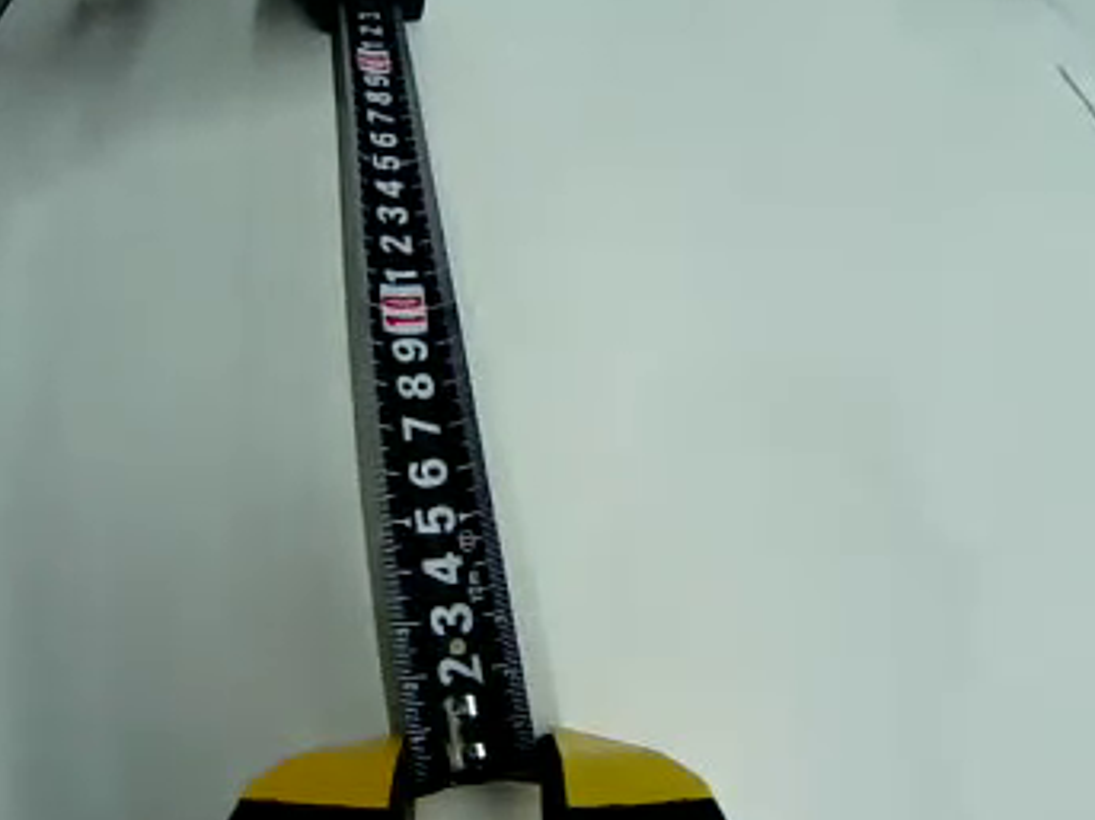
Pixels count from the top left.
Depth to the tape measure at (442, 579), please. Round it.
Its depth is about 13 centimeters.
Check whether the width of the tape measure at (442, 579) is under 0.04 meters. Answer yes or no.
Yes
